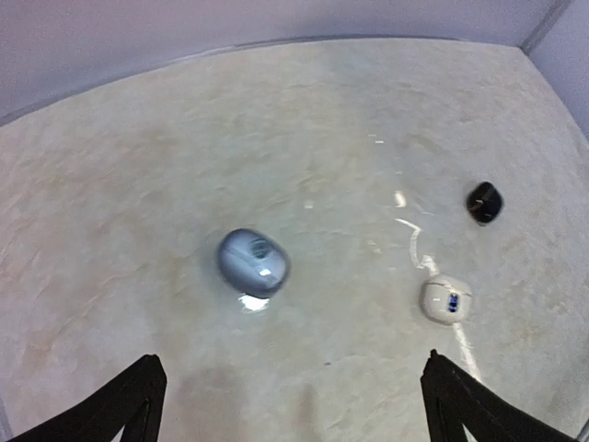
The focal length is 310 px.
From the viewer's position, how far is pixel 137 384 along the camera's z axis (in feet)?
0.253

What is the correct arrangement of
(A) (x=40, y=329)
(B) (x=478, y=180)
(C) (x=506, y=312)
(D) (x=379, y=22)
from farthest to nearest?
(D) (x=379, y=22) > (B) (x=478, y=180) > (C) (x=506, y=312) > (A) (x=40, y=329)

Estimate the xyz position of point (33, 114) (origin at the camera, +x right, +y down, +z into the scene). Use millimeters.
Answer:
(-335, -133, 297)

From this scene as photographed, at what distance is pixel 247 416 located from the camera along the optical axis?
0.741 ft

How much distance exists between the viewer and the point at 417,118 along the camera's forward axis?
384 mm

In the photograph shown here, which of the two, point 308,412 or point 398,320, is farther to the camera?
point 398,320

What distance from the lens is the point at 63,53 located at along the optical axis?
278mm

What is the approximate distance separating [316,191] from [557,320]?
14.94 inches

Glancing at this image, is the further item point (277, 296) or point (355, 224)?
point (355, 224)

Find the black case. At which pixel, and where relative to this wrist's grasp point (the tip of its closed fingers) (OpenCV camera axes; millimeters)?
(484, 202), offset (228, -70, 232)

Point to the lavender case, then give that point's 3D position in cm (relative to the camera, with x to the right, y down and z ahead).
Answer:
[253,261], at (-3.1, 3.6, 25.1)

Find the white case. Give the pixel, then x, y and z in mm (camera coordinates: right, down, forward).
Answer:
[447,299], at (163, 86, 292)

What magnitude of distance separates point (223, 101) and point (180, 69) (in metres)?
0.083

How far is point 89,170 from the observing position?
11.14 inches

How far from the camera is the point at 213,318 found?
0.832ft

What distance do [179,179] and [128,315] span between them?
14.0 cm

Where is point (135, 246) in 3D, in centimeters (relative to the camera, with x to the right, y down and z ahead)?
(-14.4, 2.7, 26.5)

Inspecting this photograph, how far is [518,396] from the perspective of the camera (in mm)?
262

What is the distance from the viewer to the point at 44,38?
244 millimetres

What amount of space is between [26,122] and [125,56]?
0.158 metres
